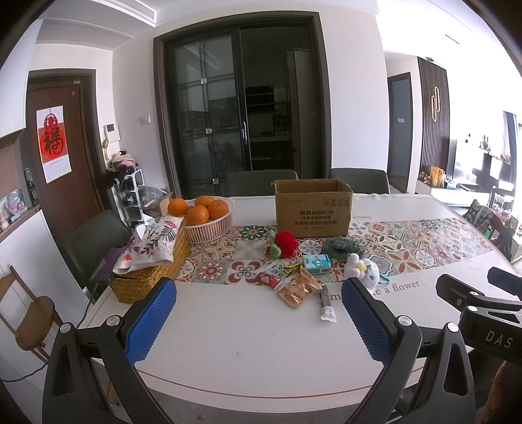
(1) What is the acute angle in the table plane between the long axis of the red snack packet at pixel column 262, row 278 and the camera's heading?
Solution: About 57°.
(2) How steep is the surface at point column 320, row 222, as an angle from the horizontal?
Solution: About 90°.
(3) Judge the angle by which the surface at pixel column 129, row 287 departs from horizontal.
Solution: About 87°.
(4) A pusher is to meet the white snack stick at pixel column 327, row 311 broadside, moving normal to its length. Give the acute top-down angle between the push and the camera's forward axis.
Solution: About 90°.
